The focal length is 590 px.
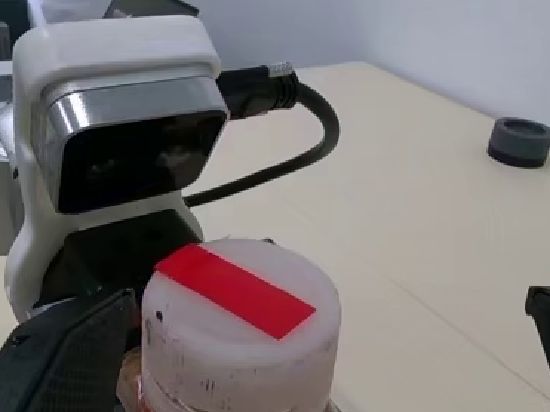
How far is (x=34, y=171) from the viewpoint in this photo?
0.147 m

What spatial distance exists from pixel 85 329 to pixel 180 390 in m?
0.032

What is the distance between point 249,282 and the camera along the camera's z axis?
0.381 feet

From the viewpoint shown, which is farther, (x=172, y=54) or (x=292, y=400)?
(x=172, y=54)

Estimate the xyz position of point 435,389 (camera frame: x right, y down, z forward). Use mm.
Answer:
(92, 106, 331)

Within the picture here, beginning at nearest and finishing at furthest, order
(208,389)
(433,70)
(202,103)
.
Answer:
(208,389), (202,103), (433,70)

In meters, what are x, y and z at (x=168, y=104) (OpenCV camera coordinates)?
(-0.024, -0.022, 0.131)

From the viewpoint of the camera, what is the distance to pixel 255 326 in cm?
10.5

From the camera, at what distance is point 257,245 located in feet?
0.425

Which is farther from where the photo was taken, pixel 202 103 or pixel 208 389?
pixel 202 103

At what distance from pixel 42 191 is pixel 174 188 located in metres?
0.034

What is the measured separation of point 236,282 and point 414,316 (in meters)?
0.297

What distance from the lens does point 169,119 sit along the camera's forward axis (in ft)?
0.430

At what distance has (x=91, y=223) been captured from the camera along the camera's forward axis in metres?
0.162

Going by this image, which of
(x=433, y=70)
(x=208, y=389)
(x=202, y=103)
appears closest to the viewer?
(x=208, y=389)

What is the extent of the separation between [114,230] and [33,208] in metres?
0.022

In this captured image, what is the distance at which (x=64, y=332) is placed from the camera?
0.246 feet

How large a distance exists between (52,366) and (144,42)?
0.087 m

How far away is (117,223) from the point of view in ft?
0.546

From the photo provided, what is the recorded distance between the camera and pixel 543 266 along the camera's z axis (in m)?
0.459

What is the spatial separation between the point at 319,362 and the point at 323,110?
10.9 cm

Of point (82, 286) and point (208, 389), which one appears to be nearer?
point (208, 389)

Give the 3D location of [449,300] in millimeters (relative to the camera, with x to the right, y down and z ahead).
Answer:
(123, 67, 409)
